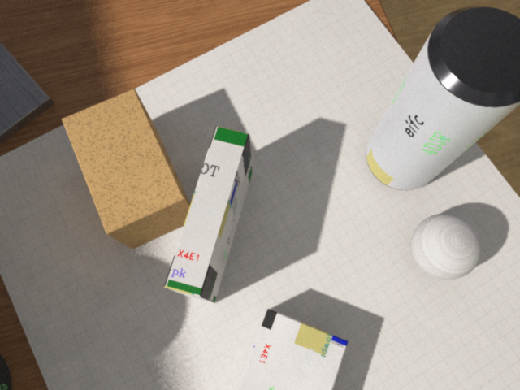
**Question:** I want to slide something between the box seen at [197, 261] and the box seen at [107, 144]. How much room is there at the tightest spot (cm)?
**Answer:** 0.8

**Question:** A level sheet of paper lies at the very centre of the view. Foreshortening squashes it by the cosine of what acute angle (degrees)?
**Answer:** 16

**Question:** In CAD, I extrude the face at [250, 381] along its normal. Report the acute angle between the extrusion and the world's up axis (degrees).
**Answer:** 0

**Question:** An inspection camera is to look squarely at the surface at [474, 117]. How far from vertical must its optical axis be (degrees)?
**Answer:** 90

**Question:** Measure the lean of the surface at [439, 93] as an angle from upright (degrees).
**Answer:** 0

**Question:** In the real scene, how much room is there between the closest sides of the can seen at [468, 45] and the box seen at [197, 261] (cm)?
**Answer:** 8.4

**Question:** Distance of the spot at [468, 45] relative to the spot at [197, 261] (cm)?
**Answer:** 16.7

